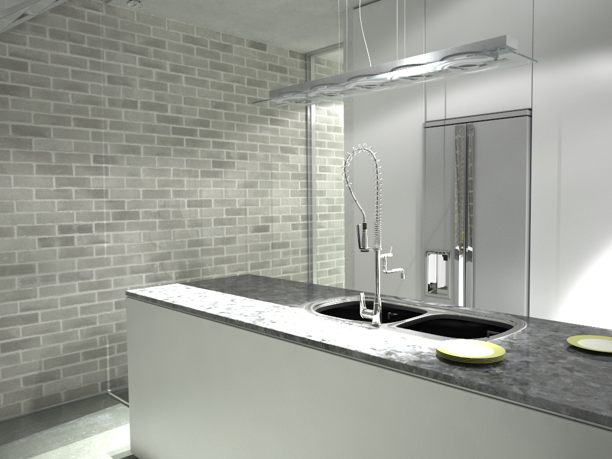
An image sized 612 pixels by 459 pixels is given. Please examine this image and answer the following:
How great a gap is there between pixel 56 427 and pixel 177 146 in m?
2.31

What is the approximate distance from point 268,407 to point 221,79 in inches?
134

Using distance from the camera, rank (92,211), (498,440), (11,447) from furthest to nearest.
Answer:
(92,211) → (11,447) → (498,440)

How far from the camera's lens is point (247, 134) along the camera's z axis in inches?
197

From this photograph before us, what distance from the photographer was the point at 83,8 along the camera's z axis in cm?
391

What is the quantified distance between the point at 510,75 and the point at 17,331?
12.1 feet

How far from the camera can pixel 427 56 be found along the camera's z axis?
2289mm

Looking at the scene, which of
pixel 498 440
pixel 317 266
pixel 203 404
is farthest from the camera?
pixel 317 266

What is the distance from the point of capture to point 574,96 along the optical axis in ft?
9.99

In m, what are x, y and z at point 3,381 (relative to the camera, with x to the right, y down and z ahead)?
(-2.07, 1.04, 3.63)

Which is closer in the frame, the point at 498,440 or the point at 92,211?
the point at 498,440

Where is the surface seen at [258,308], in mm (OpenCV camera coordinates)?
(-227, 375, 2528)

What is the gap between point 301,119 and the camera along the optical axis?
549 cm

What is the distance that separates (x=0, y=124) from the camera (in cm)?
356

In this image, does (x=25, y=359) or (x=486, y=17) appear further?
(x=25, y=359)

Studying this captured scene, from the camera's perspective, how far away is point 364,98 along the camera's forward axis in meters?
4.14

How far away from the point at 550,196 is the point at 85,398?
3558 mm

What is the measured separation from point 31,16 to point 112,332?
2350mm

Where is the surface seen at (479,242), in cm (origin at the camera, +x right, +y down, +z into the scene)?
(113, 8, 347)

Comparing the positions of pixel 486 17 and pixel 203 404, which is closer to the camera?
pixel 203 404

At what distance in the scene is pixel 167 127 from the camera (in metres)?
4.42

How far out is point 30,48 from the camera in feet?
12.0

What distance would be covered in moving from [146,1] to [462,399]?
372 cm
